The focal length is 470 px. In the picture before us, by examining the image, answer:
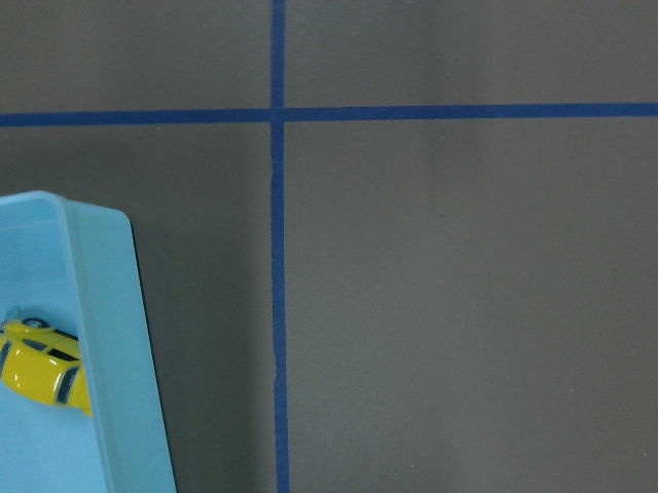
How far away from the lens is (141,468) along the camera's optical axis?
1.058 ft

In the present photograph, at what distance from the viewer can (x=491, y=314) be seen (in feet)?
1.20

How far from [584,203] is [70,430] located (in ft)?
1.41

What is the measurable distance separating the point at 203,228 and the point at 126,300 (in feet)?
0.25

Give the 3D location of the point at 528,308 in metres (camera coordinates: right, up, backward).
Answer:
(0.153, -0.049, -0.364)

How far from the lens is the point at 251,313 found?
369mm

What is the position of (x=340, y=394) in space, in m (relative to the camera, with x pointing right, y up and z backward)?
(0.009, -0.118, -0.374)

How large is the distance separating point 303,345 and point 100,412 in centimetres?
14.9

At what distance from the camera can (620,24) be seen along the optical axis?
346mm

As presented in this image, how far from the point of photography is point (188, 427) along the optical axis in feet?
1.24

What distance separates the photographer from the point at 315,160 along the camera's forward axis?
1.178 feet

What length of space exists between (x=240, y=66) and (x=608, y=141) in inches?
11.03

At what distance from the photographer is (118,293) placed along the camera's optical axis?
322 millimetres

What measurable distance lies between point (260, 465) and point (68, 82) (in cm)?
33.4

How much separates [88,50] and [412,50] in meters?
0.24

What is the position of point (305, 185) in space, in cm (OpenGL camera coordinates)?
(-1.8, 4.5, -36.1)

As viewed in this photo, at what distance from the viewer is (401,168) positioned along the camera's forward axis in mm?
358

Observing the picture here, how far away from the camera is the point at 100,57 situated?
35.7 cm
